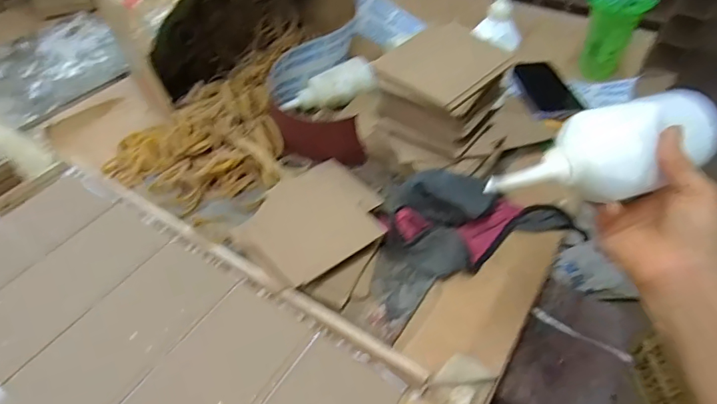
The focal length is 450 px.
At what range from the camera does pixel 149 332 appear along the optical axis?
0.453 m

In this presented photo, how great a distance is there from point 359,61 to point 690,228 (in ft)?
1.579

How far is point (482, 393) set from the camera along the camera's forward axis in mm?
419

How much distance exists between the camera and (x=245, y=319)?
45.9cm

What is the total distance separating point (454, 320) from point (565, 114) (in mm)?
375

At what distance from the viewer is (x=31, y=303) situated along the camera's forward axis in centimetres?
47.0

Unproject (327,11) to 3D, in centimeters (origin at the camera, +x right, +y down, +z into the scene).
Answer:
(-5.1, -30.9, 72.3)

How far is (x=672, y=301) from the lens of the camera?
1.072 ft

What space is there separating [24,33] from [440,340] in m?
1.002

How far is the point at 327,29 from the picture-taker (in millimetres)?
746

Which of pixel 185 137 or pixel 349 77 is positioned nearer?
pixel 185 137

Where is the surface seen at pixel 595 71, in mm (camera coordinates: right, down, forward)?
(380, -210, 738)

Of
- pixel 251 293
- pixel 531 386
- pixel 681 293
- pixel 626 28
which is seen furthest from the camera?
pixel 531 386

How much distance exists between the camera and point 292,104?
67.6cm

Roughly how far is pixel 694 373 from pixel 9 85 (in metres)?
1.003

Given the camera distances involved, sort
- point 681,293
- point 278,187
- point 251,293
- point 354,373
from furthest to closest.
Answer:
1. point 278,187
2. point 251,293
3. point 354,373
4. point 681,293

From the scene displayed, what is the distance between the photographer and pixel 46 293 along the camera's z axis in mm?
479

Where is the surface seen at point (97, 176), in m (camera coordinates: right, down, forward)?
(-0.358, -0.035, 0.603)

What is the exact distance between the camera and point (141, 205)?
1.812ft

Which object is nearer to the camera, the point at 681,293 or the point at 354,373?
the point at 681,293

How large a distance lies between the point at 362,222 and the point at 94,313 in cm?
29.9

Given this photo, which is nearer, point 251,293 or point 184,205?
point 251,293

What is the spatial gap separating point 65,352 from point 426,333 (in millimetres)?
359
